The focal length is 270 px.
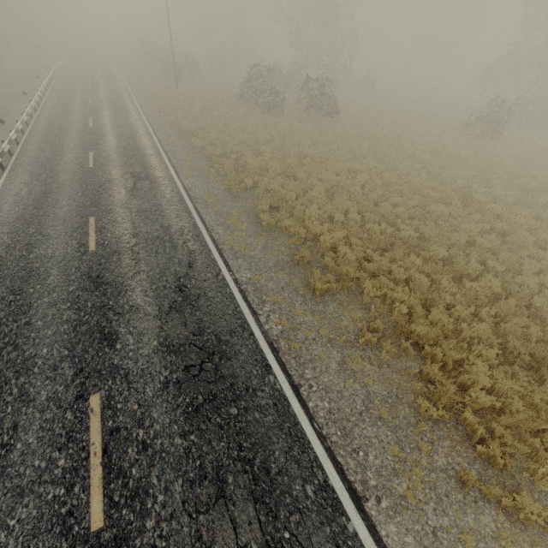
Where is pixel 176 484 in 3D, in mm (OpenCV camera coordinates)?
(-1615, 3494, 4555)

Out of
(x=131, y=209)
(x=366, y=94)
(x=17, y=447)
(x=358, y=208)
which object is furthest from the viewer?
(x=366, y=94)

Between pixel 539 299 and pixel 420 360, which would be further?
pixel 539 299

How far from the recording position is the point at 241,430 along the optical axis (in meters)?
5.25

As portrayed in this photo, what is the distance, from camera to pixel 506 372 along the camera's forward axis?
22.2 feet

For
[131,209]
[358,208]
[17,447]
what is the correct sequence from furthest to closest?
[358,208]
[131,209]
[17,447]

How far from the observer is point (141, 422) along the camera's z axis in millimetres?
5215

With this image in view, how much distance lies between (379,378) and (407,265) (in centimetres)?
463

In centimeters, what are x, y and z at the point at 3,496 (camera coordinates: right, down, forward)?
(-428, 352, 434)

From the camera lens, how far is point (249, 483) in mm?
4645

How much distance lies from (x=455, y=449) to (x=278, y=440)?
3.50m

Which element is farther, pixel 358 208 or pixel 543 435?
pixel 358 208

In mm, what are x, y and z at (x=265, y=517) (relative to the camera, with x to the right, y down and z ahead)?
(-142, 3851, 4332)

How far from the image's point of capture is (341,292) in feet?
27.7

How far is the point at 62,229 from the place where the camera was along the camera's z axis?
9719 mm

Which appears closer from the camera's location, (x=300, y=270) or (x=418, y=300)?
(x=418, y=300)

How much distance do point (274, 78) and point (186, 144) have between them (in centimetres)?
1882

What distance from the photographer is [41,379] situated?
5.73 meters

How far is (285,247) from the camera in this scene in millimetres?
10039

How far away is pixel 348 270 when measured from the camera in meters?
8.40
